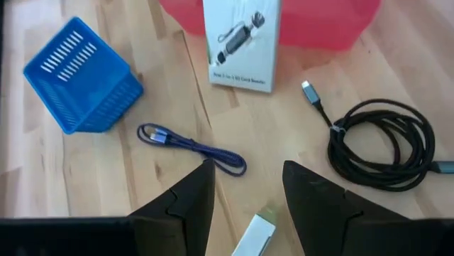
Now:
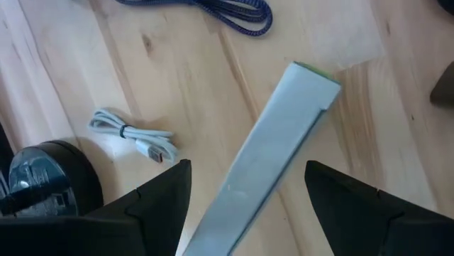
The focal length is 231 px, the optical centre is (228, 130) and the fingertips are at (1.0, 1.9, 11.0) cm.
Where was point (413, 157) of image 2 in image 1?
out of view
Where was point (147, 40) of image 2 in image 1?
[158, 169]
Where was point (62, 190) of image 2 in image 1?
out of view
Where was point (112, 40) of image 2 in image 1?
[130, 164]
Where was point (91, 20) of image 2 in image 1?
[117, 148]
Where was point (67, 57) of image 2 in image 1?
[88, 172]
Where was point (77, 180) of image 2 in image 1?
out of view
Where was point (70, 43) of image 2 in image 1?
[95, 162]
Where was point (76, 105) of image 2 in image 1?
[82, 211]
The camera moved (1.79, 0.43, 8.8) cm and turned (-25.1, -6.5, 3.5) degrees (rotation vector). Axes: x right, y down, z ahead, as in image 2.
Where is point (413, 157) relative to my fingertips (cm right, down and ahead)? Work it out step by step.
Match in image 1: out of view, so can't triangulate
Estimated depth ≈ 15.1 cm
Right of the camera ≈ 12.3 cm
Down from the camera ≈ 1.8 cm
Offset = (right, down, depth) - fingertips = (12.3, 1.8, 15.1) - (1.0, 1.9, 11.0) = (11.3, -0.1, 4.1) cm
Would closing now pinch that exact spot? no
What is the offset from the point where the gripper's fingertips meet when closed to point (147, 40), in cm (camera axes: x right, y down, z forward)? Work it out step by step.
Match in image 1: (158, 169)
Lens distortion: small
Without the rotation = (158, 169) rotated by (25.1, 6.5, -3.5) degrees = (184, 70)
Parallax in x = 184 - 147 = 37 px
Pixels from centre = 184 - 228 = -44 px
Depth = (focal length · move right - pixels from centre · move ahead) / parallax = (231 · 1.79 - (-44) · 8.8) / 37 = (413.49 - (-387.2)) / 37 = 800.69 / 37 = 21.6 cm
Right of the camera = (x - centre x) · depth / focal length = (147 - 228) · 21.6 / 231 = -7.6 cm
Down from the camera = (y - centre y) · depth / focal length = (40 - 130) · 21.6 / 231 = -8.4 cm
Offset = (right, down, depth) - fingertips = (-7.6, -8.4, 21.6) - (1.0, 1.9, 11.0) = (-8.6, -10.3, 10.6) cm
Would closing now pinch that exact spot? no
